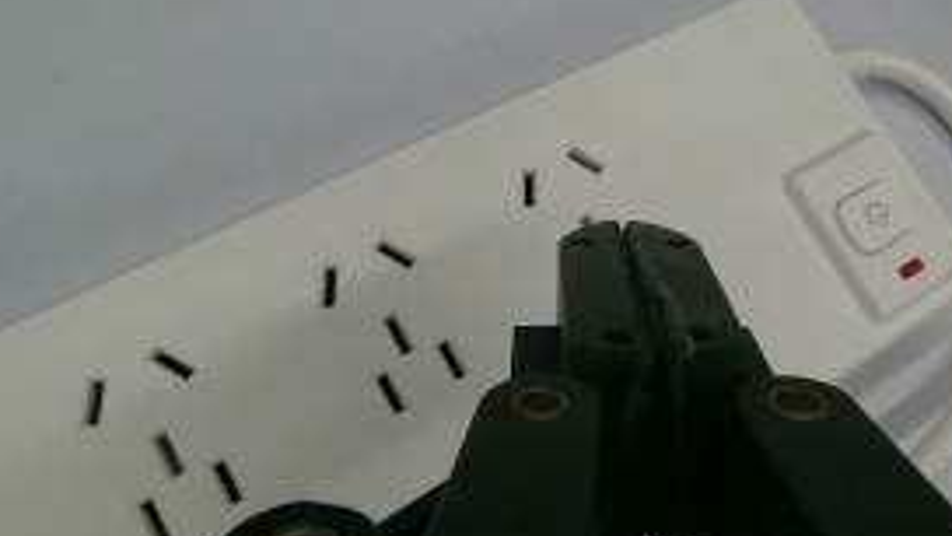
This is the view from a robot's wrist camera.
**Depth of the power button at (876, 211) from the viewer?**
168 mm

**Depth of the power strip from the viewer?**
137 mm

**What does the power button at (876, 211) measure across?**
12 mm

